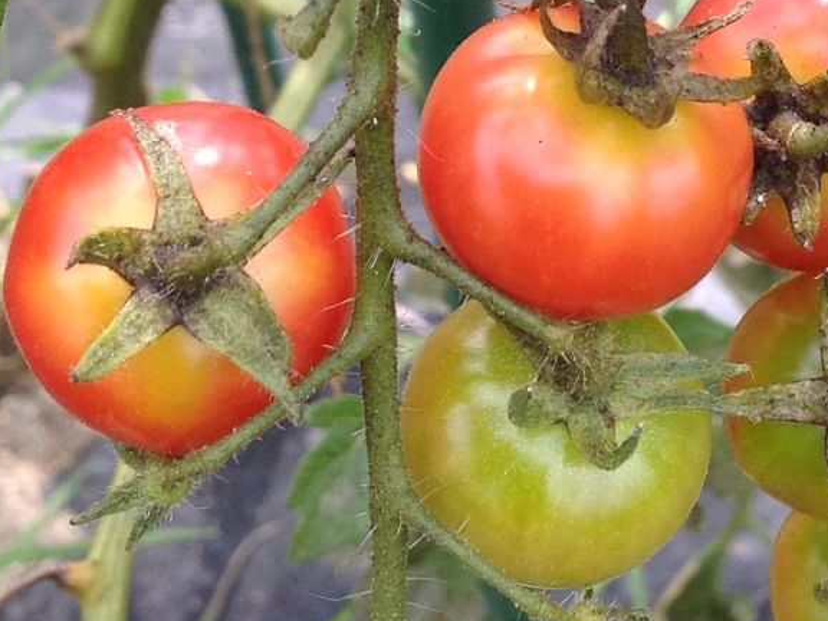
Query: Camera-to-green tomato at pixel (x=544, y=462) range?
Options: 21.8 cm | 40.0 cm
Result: 21.8 cm
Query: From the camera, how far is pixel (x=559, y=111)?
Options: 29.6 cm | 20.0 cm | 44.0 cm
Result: 20.0 cm
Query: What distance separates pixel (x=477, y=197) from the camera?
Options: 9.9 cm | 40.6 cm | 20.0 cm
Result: 20.0 cm
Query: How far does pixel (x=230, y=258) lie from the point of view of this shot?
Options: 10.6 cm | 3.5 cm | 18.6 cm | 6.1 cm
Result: 18.6 cm
